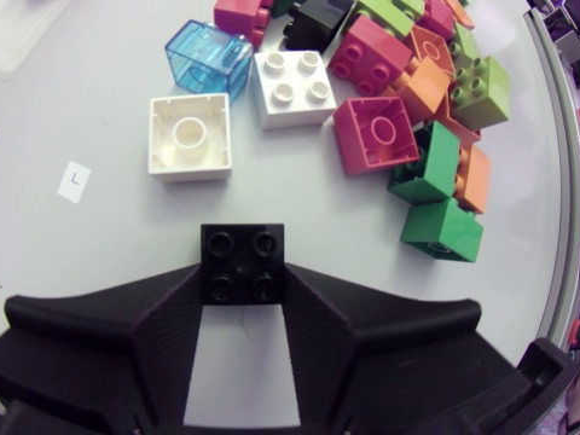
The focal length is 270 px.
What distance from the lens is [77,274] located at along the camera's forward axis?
0.10 m

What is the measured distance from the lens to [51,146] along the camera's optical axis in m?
0.10

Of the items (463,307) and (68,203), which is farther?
(68,203)

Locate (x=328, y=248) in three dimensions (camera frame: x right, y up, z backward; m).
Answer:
(0.018, -0.015, -0.128)

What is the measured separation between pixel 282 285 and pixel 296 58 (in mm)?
98

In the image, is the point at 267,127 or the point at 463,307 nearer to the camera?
the point at 463,307

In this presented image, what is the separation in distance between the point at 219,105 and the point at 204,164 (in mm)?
25

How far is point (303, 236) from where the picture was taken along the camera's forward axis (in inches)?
4.94

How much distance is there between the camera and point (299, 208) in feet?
0.41

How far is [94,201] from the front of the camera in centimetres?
10.4

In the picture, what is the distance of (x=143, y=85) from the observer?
110 mm

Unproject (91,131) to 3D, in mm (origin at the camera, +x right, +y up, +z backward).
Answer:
(-96, 42, -104)

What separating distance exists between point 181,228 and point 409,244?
115mm

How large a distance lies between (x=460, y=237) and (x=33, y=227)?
211 mm

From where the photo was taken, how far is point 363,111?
4.65 inches

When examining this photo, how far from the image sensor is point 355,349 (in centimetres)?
4.2

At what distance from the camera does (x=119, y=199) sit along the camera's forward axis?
107 mm

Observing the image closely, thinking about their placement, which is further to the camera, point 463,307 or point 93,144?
point 93,144

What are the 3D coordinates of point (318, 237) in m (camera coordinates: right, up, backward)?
(0.013, -0.009, -0.127)

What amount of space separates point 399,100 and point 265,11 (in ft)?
0.24

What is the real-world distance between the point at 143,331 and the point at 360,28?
141 millimetres
